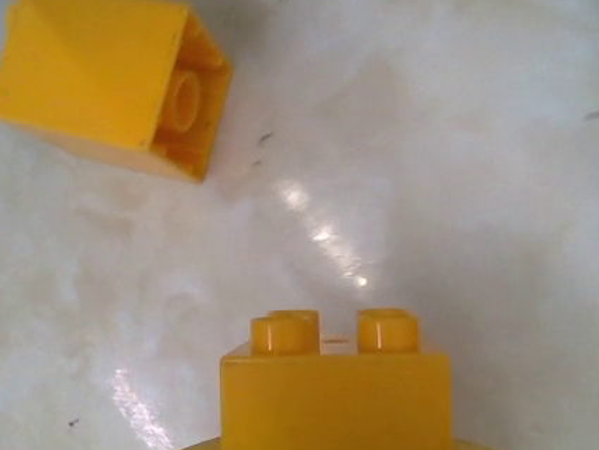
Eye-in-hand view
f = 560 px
Give the depth of the surface at x=381, y=234 relative to the camera. I need it in centimeters. Leave out the unit.
Answer: 13.4
Which has the lower depth value, the surface at x=86, y=58 or the surface at x=243, y=274?
Answer: surface at x=86, y=58
Please tell me the depth of the surface at x=307, y=116 as seen from the camera. I need it in centimeters. Leave out the unit.
Answer: 14.1
what depth is the surface at x=491, y=195 at
I need it in centimeters. Leave out the unit.
Answer: 13.0
Distance of the surface at x=178, y=404 from the lens (centimeters)? Leave out the unit.
Answer: 13.7
Depth reading at the surface at x=379, y=174 (centimeters)? Leave out the unit.
Answer: 13.6
What is the Euclidean distance between the surface at x=307, y=116 and the surface at x=243, y=274 (centimeters)? Leave out the unit.
Answer: 4.3
